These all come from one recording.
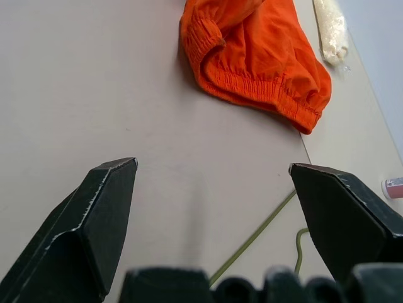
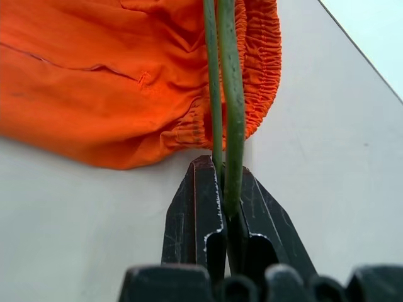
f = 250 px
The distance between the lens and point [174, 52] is 13.6 cm.
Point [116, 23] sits 14.4 cm from the camera.
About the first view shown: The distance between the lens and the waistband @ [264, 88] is 26.6 cm.
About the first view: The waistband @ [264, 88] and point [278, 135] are 6.0 cm apart.
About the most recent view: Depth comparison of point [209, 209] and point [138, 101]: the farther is point [138, 101].
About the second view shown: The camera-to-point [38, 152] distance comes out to 11.9 cm.
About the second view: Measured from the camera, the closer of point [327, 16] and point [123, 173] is point [123, 173].
